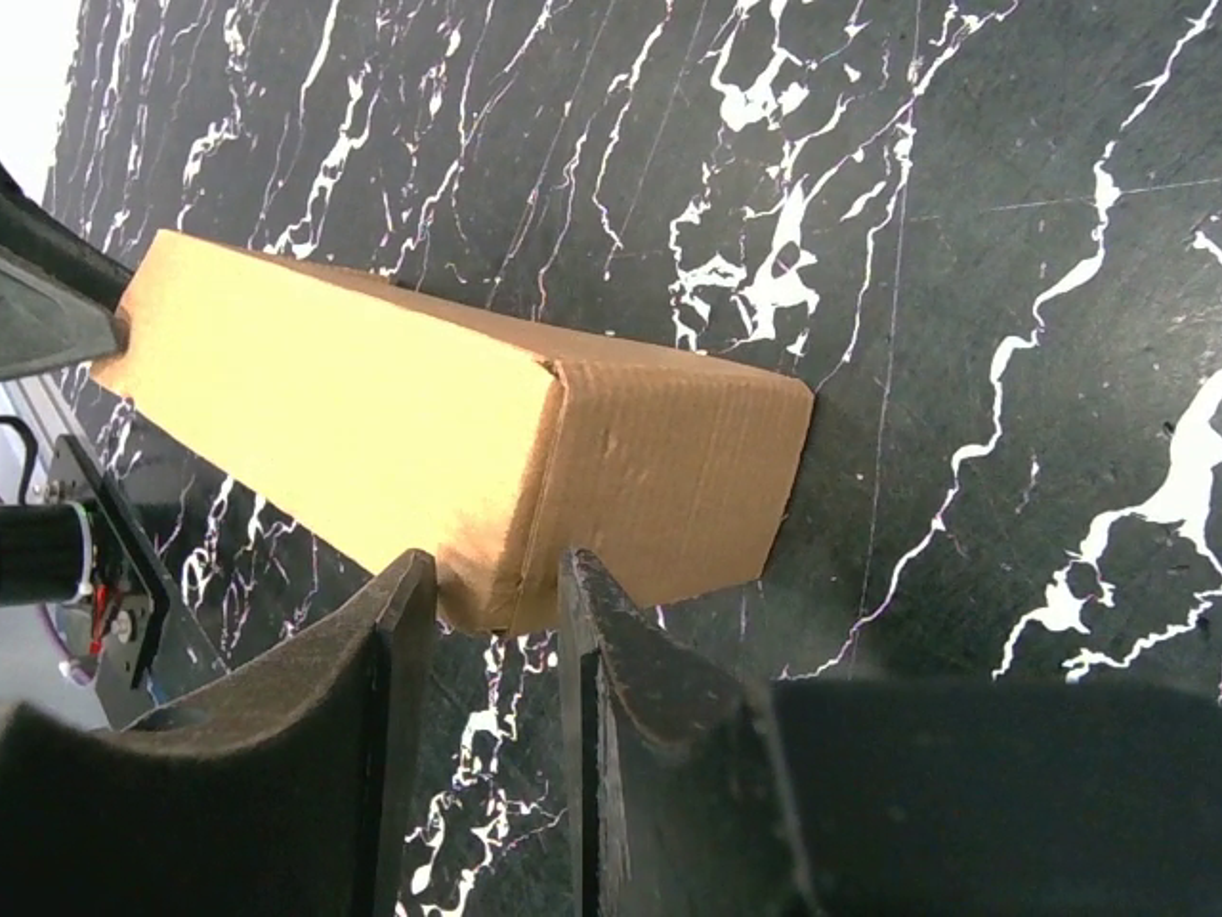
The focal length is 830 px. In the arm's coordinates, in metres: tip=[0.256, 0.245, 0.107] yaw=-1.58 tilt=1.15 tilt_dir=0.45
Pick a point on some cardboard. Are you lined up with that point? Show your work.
Cardboard: pixel (457, 430)
Where the gripper would land if lowered straight down: (490, 565)
Error right in the picture ≈ -0.005 m
Error up in the picture ≈ 0.025 m
Picture right, in the arm's axes = (cos(yaw), sin(yaw)) = (cos(-1.58), sin(-1.58)) = (-0.009, -1.000)
Picture up, in the arm's axes = (-sin(yaw), cos(yaw)) = (1.000, -0.009)
Move = error right × picture right + error up × picture up = -0.005 × (-0.009, -1.000) + 0.025 × (1.000, -0.009) = (0.025, 0.005) m
Target = tip + move = (0.256, 0.245) + (0.025, 0.005) = (0.281, 0.250) m
Length of the move = √(0.025² + 0.005²) = 0.025 m
Lined up (within 0.02 m)? 0.025 ≥ 0.02, so no
